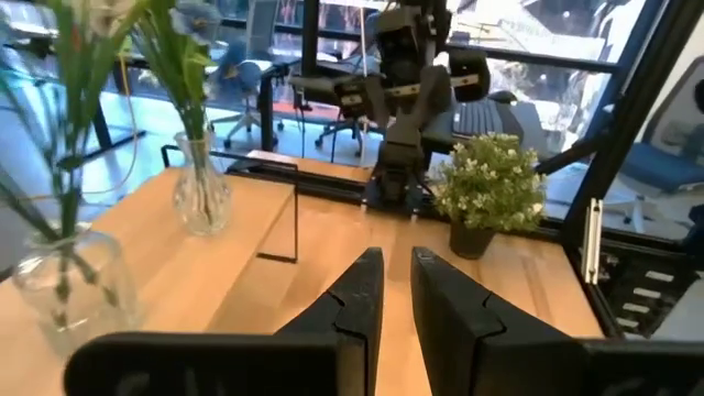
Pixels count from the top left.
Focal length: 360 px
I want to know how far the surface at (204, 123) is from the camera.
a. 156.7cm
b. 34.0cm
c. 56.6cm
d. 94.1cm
b. 34.0cm
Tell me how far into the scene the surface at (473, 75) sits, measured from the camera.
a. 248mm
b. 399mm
b. 399mm
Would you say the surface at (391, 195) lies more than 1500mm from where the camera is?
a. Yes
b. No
b. No
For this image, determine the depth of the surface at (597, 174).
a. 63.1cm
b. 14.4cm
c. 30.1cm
a. 63.1cm
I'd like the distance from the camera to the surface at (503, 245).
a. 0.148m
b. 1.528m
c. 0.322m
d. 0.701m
d. 0.701m
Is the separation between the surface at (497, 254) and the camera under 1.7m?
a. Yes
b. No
a. Yes
